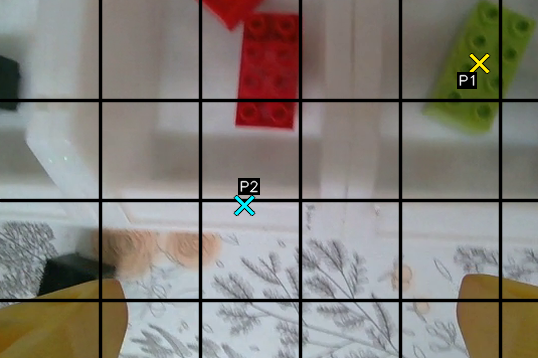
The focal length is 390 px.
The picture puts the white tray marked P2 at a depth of 184 millimeters.
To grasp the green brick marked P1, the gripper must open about 35 millimeters.
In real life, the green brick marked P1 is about 65 millimeters long.
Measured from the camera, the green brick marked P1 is 199 millimeters away.
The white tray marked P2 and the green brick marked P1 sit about 138 millimeters from each other.
